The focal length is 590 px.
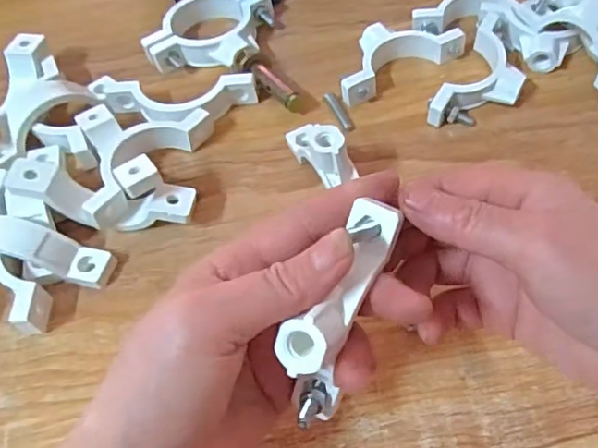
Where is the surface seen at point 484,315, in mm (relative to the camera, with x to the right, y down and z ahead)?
(79, 39, 239)

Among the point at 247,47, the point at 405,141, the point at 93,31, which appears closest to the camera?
the point at 405,141

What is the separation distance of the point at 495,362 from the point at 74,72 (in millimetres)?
327

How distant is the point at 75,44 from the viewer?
1.458 ft

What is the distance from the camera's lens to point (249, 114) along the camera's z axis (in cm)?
37.8

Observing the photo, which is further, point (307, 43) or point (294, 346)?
point (307, 43)

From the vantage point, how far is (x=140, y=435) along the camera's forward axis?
185mm

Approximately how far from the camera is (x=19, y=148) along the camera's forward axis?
374 mm

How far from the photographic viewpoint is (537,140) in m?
0.34

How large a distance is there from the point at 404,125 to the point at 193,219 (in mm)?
136

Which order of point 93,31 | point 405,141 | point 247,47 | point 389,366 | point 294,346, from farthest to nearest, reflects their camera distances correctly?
1. point 93,31
2. point 247,47
3. point 405,141
4. point 389,366
5. point 294,346

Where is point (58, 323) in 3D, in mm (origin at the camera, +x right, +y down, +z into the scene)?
(-117, 50, 318)

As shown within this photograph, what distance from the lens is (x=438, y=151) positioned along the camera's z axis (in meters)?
0.34

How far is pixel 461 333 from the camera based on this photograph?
27.4cm

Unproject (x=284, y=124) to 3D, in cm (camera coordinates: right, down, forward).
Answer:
(-0.7, -6.1, 37.1)

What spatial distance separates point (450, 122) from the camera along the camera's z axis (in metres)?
0.35

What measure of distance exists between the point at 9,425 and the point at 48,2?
329 mm

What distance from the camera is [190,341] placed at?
185 millimetres

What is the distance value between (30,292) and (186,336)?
0.505ft

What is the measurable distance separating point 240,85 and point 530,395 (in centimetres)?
24.6

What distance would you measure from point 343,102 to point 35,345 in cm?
21.4

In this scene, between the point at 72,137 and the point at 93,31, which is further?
the point at 93,31
